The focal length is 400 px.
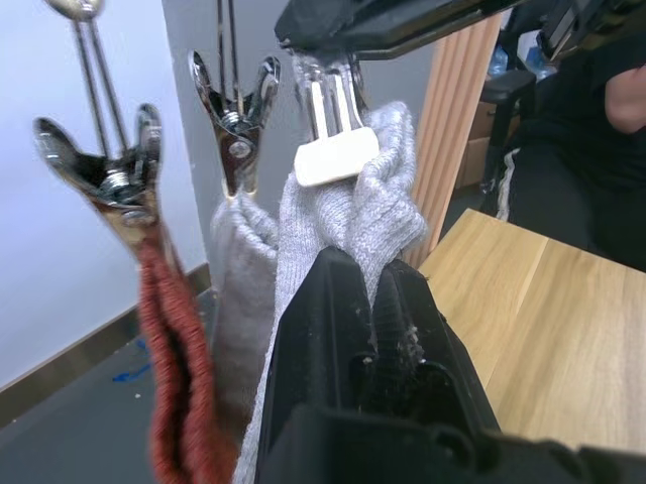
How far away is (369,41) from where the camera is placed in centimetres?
11.1

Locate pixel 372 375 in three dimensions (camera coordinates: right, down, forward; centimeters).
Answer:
(0.8, 2.1, 6.2)

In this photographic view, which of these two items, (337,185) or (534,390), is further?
(534,390)

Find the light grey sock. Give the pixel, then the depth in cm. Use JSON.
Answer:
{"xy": [348, 216], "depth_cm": 9.4}

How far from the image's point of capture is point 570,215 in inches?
35.53

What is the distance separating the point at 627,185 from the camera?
0.871 metres

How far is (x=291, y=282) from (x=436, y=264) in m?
0.349

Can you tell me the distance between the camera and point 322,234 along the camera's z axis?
0.331 ft

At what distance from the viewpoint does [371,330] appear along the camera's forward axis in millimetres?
67

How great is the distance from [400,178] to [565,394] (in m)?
0.277

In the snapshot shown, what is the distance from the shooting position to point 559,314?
345 millimetres

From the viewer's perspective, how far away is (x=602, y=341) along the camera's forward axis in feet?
1.035

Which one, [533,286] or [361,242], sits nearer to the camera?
[361,242]

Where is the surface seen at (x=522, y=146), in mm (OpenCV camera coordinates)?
(467, -220, 931)

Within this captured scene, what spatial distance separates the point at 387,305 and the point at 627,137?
1.030 meters

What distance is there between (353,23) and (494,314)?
315 mm

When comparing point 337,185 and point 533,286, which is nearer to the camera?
point 337,185

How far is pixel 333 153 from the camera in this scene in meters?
0.102
